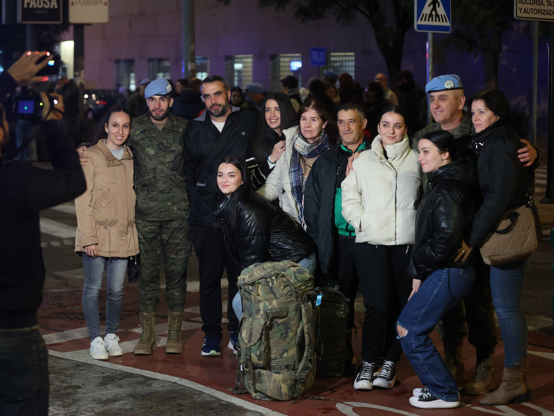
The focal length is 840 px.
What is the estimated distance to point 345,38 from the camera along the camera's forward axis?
34892 millimetres

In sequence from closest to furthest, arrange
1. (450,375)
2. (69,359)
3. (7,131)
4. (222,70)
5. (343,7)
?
(7,131)
(450,375)
(69,359)
(343,7)
(222,70)

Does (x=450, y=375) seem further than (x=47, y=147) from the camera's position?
Yes

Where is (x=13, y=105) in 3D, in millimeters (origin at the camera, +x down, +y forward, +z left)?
(-495, 4012, 1269)

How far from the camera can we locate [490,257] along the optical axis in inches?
209

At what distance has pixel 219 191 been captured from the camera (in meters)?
6.31

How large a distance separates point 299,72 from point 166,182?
30550 millimetres

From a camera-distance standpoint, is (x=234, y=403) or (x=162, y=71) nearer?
(x=234, y=403)

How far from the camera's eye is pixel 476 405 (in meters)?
5.47

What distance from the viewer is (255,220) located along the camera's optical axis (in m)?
5.98

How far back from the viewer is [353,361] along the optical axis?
20.7 feet

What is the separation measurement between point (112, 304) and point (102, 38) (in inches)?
1652

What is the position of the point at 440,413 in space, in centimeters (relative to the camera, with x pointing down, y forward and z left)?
(130, 531, -103)

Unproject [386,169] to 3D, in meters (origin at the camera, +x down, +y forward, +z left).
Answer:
(-0.27, 5.78, -0.75)

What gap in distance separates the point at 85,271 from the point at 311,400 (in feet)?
7.36

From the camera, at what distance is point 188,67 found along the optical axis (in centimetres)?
1883

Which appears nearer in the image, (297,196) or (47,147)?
(47,147)

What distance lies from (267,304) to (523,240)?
169 cm

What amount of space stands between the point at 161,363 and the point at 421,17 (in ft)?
21.7

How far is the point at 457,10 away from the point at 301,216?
1938cm

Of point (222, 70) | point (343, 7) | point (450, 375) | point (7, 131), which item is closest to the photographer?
point (7, 131)

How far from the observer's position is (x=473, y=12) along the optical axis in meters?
24.5

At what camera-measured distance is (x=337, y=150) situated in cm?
630
